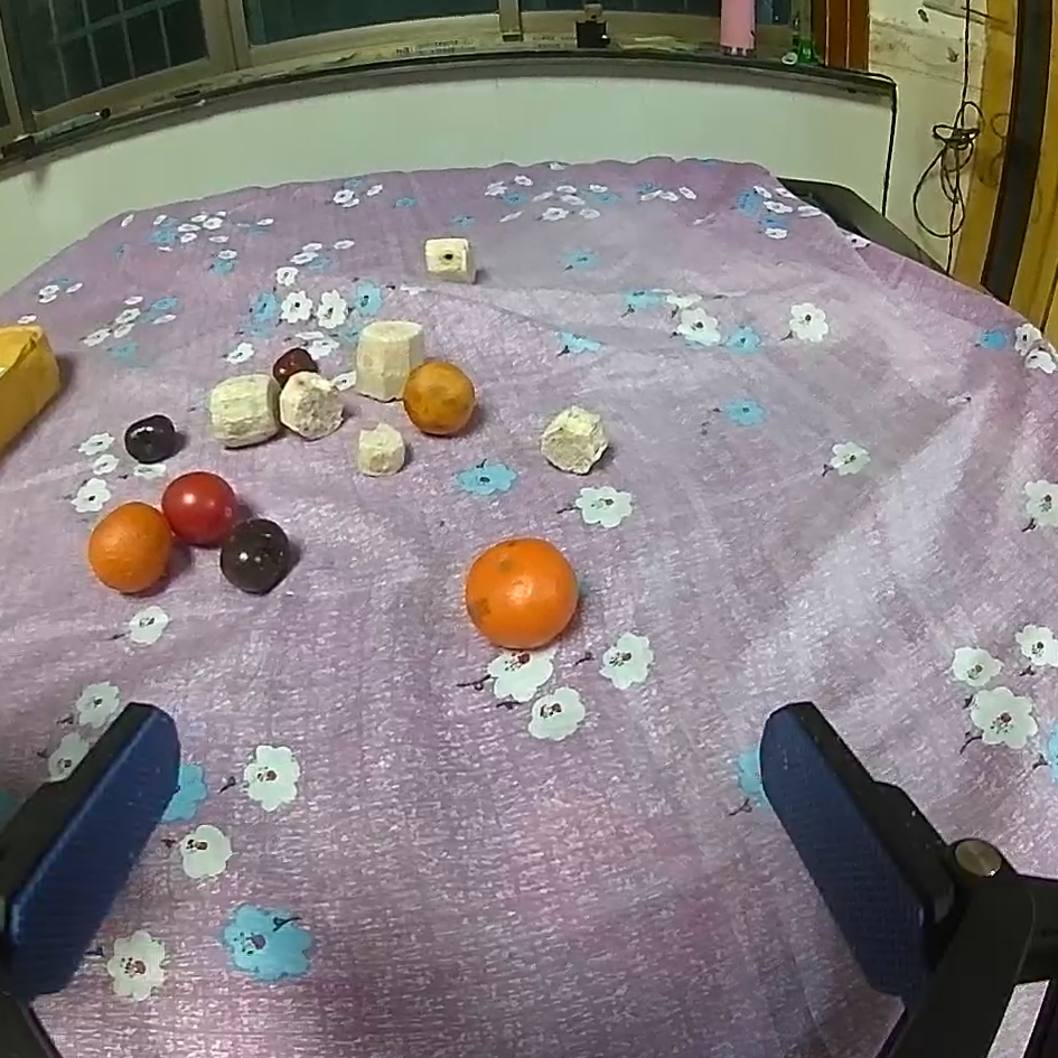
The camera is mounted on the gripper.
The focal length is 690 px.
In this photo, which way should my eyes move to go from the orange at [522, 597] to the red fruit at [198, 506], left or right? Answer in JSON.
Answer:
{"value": "left"}
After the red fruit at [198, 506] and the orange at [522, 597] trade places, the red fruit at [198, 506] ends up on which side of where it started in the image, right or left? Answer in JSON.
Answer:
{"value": "right"}
